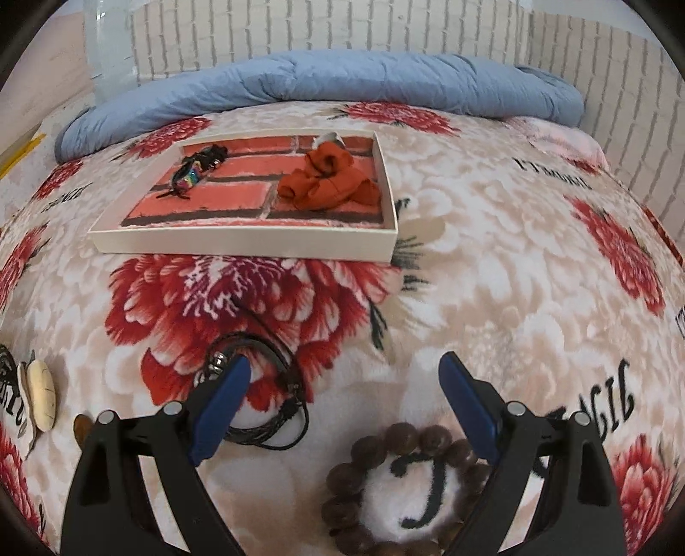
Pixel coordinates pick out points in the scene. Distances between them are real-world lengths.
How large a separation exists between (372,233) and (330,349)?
3.47 inches

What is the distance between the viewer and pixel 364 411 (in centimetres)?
14.1

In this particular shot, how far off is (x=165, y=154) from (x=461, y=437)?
1.629ft

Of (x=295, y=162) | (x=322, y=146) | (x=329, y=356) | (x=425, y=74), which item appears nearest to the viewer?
(x=329, y=356)

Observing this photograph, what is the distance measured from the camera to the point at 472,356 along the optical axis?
16.2 centimetres

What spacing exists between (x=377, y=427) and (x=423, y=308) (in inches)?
3.67

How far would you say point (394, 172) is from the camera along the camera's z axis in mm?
320

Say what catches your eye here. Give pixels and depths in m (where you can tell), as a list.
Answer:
- black cord bracelet (261,394)
- cream hair clip (41,394)
- brown bead bracelet (398,483)
- shallow white tray (240,242): 0.199 m
- rolled blue quilt (326,84): 0.552 m
- orange scrunchie (328,182): 0.237 m

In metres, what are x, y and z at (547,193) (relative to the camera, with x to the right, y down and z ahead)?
(0.341, -0.145, 0.325)

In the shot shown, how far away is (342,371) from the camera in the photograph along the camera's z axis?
6.21 inches

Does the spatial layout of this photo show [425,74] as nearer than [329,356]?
No

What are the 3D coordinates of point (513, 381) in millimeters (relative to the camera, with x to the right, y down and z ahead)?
(117, 70, 145)

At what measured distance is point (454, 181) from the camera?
0.303 metres

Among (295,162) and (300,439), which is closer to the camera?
(300,439)

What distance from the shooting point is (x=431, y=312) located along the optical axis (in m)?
0.186

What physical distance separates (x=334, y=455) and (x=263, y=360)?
7.4cm

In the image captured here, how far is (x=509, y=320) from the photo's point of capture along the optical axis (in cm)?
17.6

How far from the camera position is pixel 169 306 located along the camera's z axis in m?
0.178
